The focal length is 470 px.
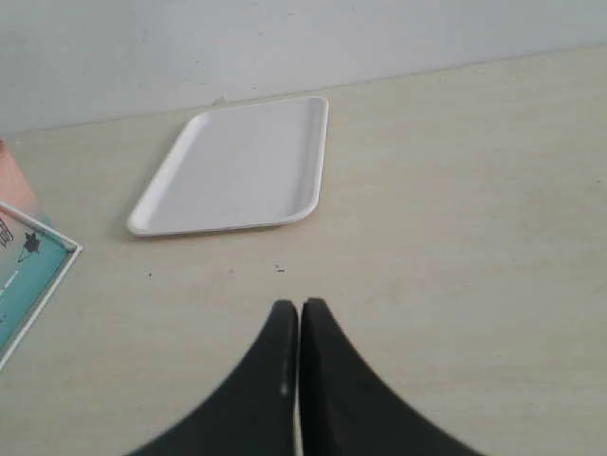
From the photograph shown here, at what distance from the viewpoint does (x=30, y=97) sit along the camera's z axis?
2.341 ft

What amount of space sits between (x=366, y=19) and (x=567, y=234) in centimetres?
37.4

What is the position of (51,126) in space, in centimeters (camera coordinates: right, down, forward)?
(-39.4, -12.7, 74.1)

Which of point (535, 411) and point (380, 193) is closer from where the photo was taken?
point (535, 411)

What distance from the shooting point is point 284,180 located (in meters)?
0.480

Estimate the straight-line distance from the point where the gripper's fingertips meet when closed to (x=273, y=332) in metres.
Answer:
0.025

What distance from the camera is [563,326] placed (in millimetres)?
292

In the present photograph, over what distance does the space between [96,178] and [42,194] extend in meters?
0.065

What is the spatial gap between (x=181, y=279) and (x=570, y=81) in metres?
0.474

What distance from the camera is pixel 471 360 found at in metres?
0.286

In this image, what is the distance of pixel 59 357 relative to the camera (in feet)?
1.160

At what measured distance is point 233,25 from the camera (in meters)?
0.614

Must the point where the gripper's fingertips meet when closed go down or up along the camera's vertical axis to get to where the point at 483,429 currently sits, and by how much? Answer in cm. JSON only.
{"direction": "down", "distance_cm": 8.7}

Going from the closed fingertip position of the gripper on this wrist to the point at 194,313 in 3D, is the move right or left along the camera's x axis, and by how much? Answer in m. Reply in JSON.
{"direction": "left", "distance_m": 0.083}

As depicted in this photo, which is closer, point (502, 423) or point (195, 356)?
point (502, 423)

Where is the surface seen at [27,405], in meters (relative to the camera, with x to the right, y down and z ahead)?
(-0.190, 0.136, 0.325)

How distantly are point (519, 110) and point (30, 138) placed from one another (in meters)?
0.680

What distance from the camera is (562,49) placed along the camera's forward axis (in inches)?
23.67

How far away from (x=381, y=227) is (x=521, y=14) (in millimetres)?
369

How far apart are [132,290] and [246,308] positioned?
109 mm

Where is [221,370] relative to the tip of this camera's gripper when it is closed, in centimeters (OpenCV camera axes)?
(-5.4, 7.8, 19.6)

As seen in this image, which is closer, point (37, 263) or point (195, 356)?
point (195, 356)

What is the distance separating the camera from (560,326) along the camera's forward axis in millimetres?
292

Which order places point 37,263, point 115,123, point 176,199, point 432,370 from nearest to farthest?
point 432,370 < point 37,263 < point 176,199 < point 115,123

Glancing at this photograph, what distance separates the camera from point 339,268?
369 millimetres

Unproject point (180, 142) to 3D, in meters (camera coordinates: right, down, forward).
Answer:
(-0.151, -0.080, 0.582)

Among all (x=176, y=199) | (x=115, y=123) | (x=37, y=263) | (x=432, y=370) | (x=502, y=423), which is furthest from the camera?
(x=115, y=123)
